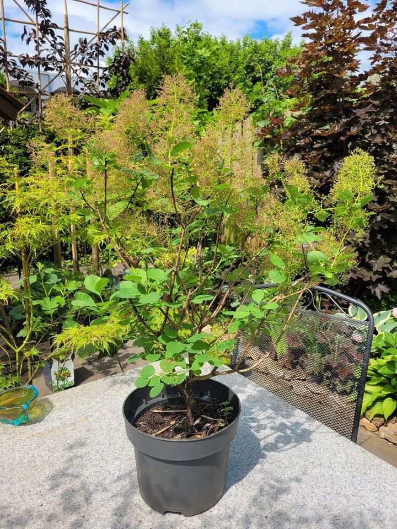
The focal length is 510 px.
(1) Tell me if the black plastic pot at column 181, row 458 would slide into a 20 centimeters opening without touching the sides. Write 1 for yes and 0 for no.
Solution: 0
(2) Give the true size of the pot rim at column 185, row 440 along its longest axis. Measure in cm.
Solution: Around 20.0 centimeters
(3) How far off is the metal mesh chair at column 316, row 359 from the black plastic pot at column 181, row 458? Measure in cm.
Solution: Around 55.2 centimeters
